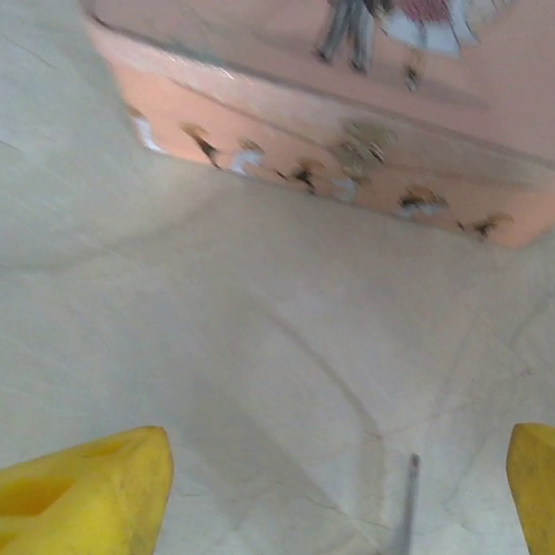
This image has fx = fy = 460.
With a tolerance of 50 mm, is the gripper pointed at the pink box @ (478,118)?
Answer:
No.
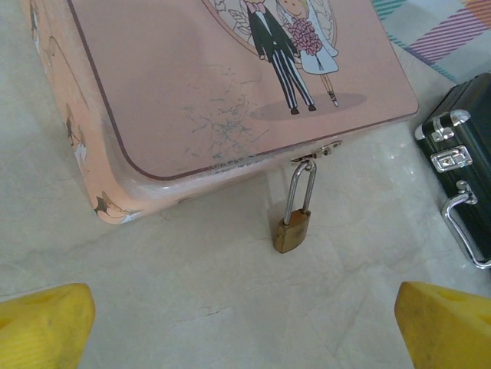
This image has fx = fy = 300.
With a tolerance of 40 mm, is the gripper pointed at the small brass padlock @ (292,227)?
Answer:
No.
